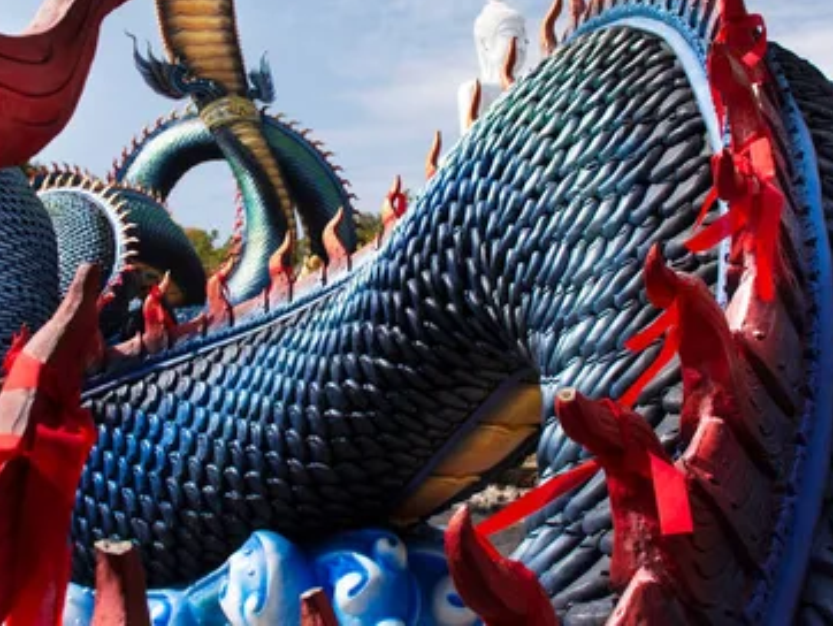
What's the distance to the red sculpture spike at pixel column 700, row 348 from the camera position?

About 3.43 meters

